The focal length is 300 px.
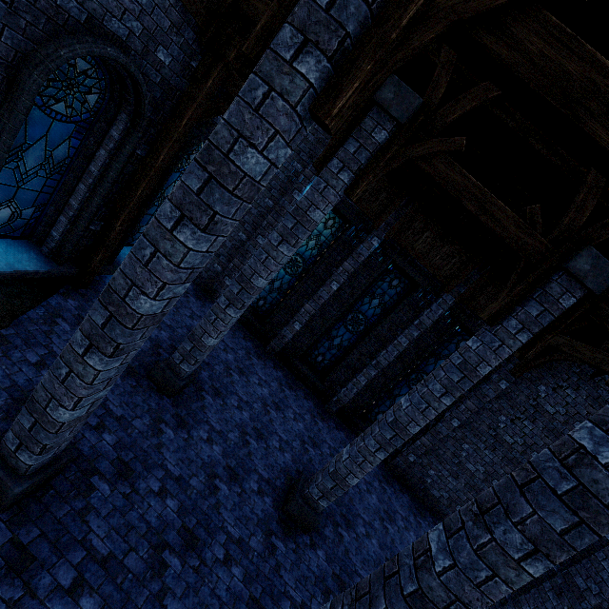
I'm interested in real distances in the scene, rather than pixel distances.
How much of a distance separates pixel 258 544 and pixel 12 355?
5285 mm

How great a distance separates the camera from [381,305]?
34.6 ft

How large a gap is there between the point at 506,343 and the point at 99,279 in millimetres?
9225

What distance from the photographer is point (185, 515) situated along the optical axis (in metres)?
4.97

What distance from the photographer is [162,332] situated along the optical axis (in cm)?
802

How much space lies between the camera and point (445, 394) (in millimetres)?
5391

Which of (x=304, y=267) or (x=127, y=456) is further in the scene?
(x=304, y=267)

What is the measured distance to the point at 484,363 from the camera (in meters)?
5.19

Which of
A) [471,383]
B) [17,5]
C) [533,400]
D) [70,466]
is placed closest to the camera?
[17,5]

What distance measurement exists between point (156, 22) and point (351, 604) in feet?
26.6

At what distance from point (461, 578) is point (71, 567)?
14.2 feet

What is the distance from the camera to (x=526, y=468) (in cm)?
272

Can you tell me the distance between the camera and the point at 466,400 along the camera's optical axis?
994 centimetres

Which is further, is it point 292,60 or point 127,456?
point 127,456

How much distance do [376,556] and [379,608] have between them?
18.0ft

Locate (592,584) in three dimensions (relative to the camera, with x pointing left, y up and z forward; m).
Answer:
(-6.63, -6.45, 7.01)

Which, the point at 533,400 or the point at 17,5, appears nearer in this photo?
the point at 17,5

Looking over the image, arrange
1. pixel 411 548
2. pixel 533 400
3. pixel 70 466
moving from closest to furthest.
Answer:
pixel 411 548 < pixel 70 466 < pixel 533 400

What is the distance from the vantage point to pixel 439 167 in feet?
16.6

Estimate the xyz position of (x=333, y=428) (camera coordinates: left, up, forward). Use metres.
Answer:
(-0.99, -4.24, 10.41)

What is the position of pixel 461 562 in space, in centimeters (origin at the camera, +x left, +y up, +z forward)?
(-134, -221, 260)

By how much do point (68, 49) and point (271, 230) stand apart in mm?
6897

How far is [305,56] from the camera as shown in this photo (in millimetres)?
2248
